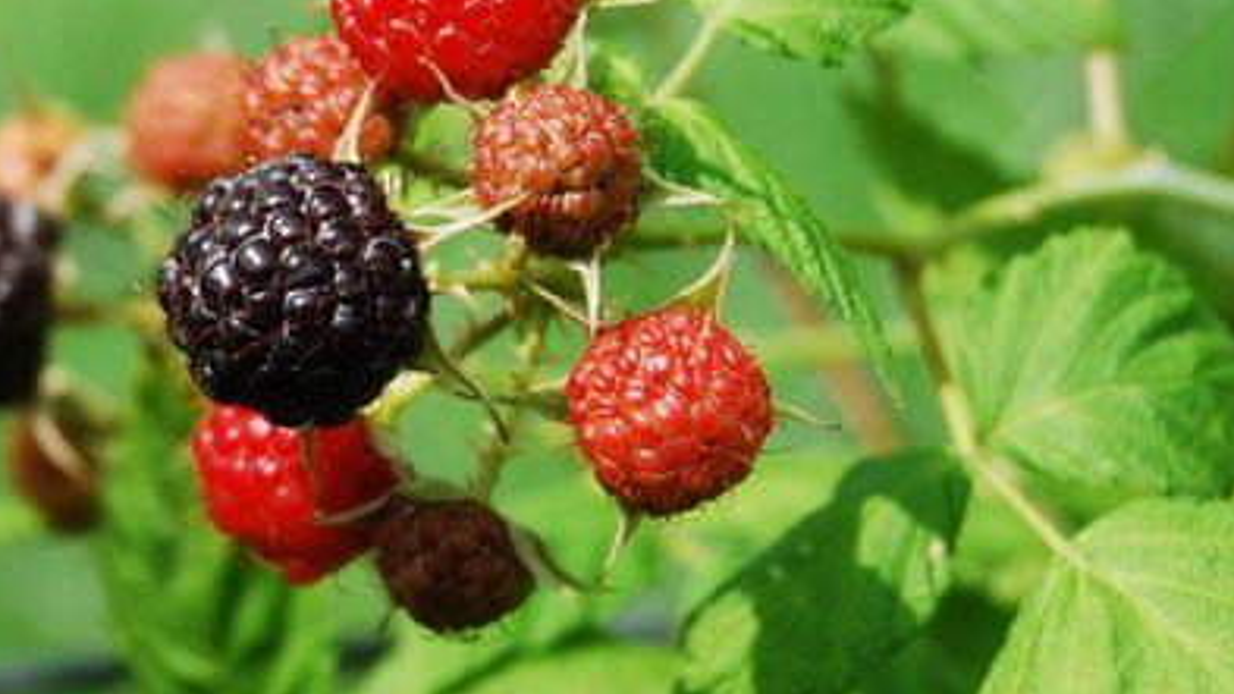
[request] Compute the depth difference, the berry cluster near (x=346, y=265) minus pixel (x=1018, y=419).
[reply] approx. -34 millimetres
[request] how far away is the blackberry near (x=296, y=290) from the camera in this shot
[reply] approx. 178 millimetres
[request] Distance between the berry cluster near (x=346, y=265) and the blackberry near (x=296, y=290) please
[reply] approx. 4 millimetres
